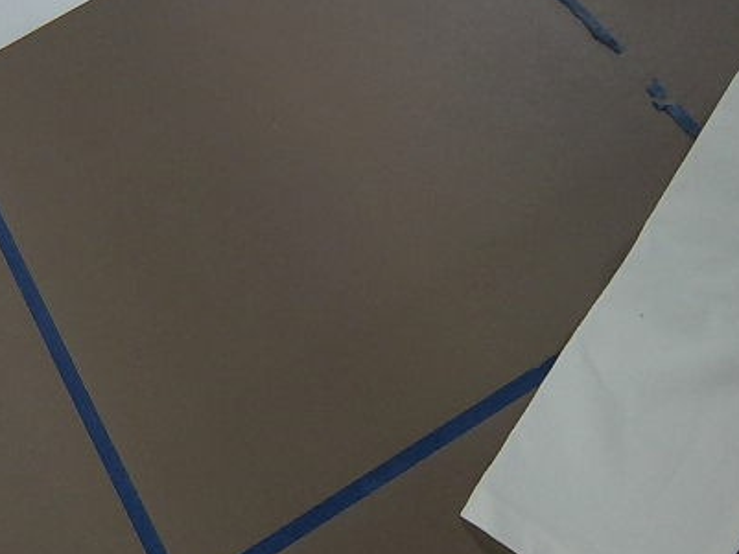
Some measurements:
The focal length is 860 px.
Along the camera's viewing axis, point x=703, y=242 is 516 mm out.
Along the camera's viewing axis, point x=546, y=326 is 502 mm out.
Seen from the camera, of point x=706, y=32 and point x=616, y=475 the further one is point x=706, y=32.
The depth of point x=504, y=194 is 534 mm.
Point x=312, y=315 appears at a camera distance of 511 mm.
